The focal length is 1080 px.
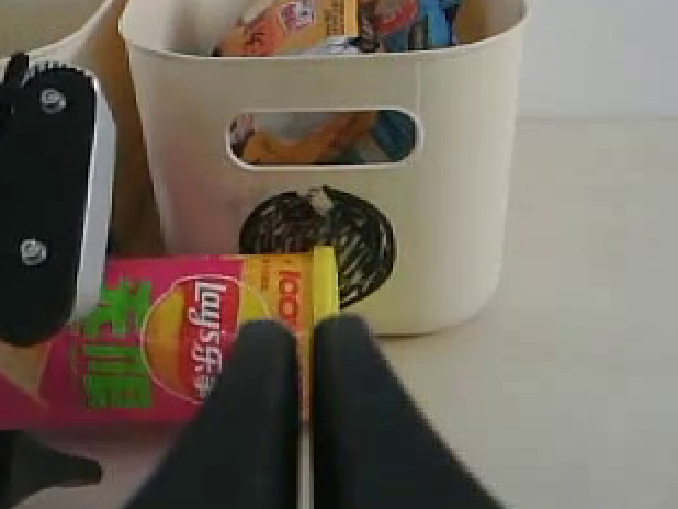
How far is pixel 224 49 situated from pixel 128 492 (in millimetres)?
266

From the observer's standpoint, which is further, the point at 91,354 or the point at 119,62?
the point at 119,62

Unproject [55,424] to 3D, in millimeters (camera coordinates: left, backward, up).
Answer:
(107, -418, -63)

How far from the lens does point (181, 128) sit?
44.3cm

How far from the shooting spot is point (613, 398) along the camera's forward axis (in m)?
0.46

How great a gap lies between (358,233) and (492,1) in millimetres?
154

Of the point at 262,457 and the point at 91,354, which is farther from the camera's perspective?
the point at 91,354

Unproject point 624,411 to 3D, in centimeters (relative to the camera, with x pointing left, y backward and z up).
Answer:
(-11.4, -45.4, -6.2)

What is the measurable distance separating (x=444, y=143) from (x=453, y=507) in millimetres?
367

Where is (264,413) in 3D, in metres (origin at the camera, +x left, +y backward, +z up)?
(0.006, -0.096, -0.013)

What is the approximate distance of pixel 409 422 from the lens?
0.10 m

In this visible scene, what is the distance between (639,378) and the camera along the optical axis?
470mm

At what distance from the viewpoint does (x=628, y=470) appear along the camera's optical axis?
42.7cm

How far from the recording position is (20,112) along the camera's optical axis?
287 mm

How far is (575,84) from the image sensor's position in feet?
2.20

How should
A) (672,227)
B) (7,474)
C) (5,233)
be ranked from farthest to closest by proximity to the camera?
(672,227) → (7,474) → (5,233)

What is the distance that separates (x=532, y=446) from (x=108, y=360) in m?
0.17

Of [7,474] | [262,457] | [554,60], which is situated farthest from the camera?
[554,60]

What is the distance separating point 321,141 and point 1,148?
0.736 ft

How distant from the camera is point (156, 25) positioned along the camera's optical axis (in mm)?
512

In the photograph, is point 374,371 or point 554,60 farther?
point 554,60

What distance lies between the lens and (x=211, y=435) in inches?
3.61
